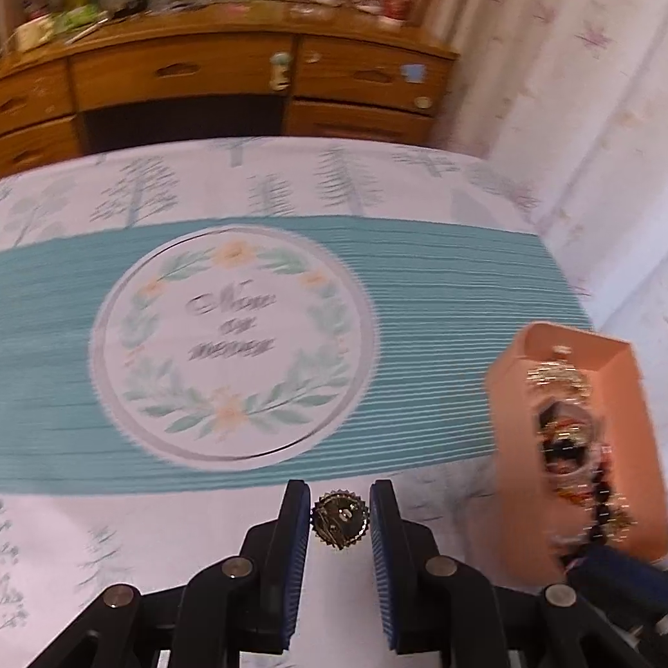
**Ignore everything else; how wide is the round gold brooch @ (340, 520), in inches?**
The round gold brooch @ (340, 520) has a width of 0.7 in.

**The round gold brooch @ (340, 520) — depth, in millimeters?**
From the viewpoint of this photo, the round gold brooch @ (340, 520) is 121 mm away.

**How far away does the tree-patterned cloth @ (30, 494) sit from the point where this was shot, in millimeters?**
The tree-patterned cloth @ (30, 494) appears at a camera distance of 183 mm.

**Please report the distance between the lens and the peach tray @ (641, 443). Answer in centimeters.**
The peach tray @ (641, 443) is at a depth of 24.1 cm.

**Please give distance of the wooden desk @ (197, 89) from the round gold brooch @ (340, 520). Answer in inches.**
The straight-line distance between the wooden desk @ (197, 89) and the round gold brooch @ (340, 520) is 35.2 in.

